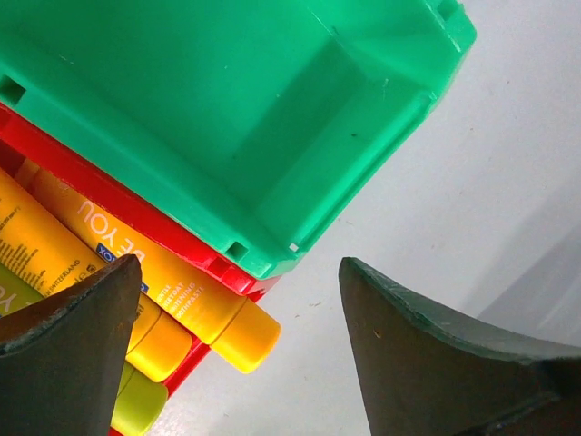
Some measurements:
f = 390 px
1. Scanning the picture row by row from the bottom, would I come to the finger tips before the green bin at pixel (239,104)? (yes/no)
yes
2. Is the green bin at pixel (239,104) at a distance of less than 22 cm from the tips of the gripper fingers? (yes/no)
yes
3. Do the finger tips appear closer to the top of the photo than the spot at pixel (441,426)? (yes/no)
yes
